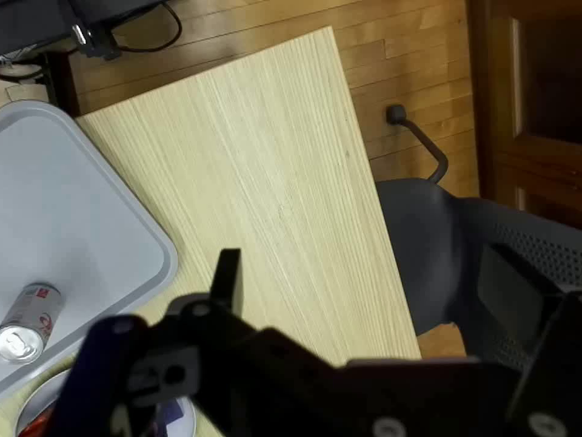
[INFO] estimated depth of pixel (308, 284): 27.9 in
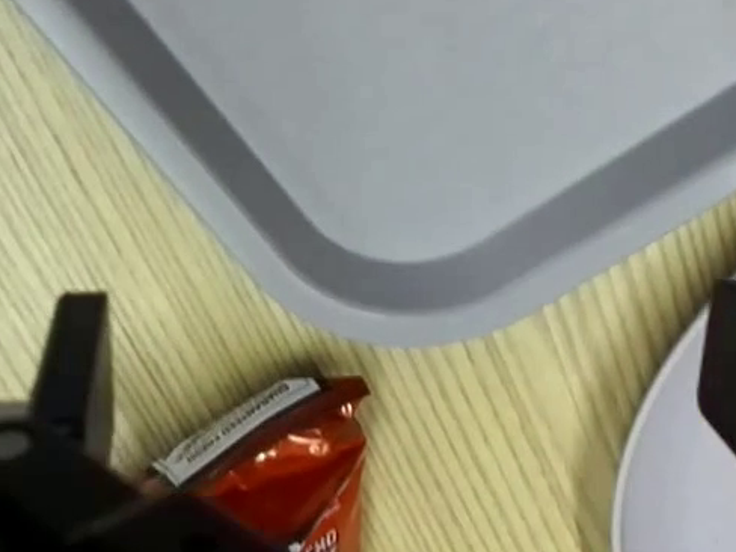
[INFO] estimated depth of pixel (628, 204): 12.5 in
